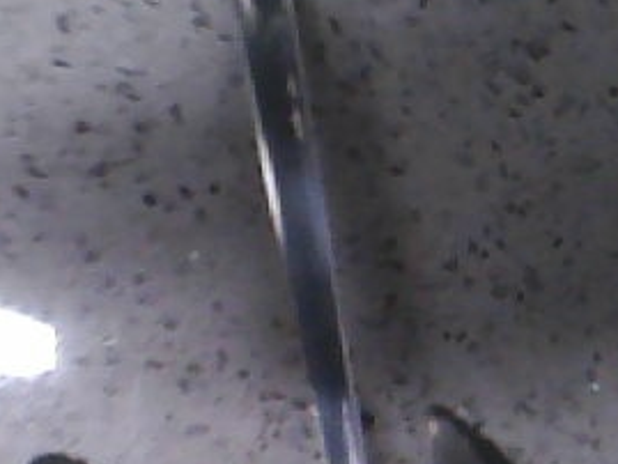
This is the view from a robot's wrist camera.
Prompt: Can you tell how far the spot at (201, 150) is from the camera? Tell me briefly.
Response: 16.6 centimetres.

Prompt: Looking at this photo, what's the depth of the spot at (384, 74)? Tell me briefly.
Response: 16.6 centimetres or so.

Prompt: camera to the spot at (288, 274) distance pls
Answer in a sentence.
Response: The depth is 17.0 centimetres.

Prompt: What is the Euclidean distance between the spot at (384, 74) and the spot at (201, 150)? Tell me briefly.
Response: Around 2.9 centimetres, point to point.

